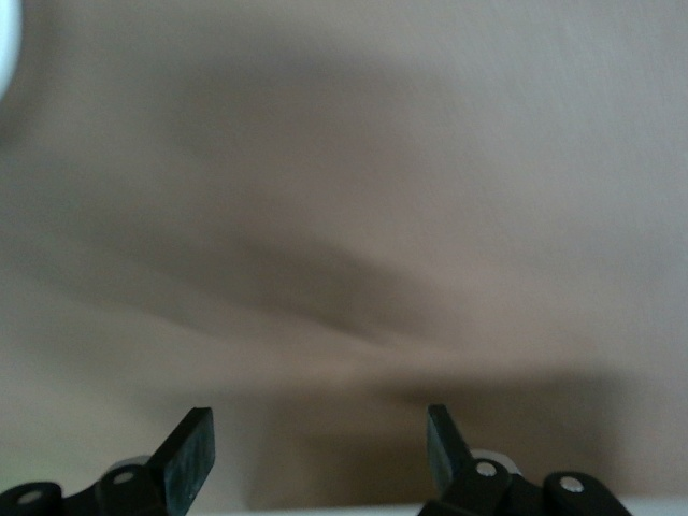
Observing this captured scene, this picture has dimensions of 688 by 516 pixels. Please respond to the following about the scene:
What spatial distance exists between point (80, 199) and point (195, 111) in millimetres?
76

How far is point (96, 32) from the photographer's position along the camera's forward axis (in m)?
0.164

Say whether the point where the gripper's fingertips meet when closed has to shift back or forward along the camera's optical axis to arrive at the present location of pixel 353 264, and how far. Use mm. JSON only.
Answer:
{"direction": "forward", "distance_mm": 36}

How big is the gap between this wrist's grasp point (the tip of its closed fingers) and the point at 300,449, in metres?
0.116

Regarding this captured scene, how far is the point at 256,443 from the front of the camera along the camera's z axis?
10.41 inches

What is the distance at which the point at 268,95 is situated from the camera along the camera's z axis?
0.169 m

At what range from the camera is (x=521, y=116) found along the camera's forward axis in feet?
0.537

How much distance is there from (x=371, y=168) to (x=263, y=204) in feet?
0.170

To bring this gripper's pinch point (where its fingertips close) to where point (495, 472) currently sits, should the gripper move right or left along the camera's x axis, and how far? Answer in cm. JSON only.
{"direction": "right", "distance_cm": 4.8}

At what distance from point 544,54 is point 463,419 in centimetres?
18.8

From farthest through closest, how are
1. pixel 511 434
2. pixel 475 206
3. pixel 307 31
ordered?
pixel 511 434 → pixel 475 206 → pixel 307 31

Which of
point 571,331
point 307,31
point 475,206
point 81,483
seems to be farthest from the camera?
point 81,483

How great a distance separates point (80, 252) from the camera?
8.33 inches

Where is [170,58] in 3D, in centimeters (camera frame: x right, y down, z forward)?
(-7.1, -8.2, 16.6)

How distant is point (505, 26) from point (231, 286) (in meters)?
0.165

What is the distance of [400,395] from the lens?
0.769 ft

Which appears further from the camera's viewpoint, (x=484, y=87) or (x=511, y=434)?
(x=511, y=434)

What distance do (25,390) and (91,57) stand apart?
0.705 ft

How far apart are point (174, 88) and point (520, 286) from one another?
177 millimetres

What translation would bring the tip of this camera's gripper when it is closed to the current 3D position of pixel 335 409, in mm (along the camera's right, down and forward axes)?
(4, 24, 80)

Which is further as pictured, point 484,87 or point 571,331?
point 571,331

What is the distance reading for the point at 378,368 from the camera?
0.744ft

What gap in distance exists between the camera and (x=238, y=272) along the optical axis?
0.682ft

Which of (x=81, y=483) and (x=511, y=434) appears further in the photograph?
(x=81, y=483)

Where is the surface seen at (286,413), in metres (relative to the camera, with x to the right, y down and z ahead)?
(-0.037, 0.090, 0.249)

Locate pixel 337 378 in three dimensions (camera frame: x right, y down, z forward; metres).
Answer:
(-0.006, 0.065, 0.233)

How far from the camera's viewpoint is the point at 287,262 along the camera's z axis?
203 millimetres
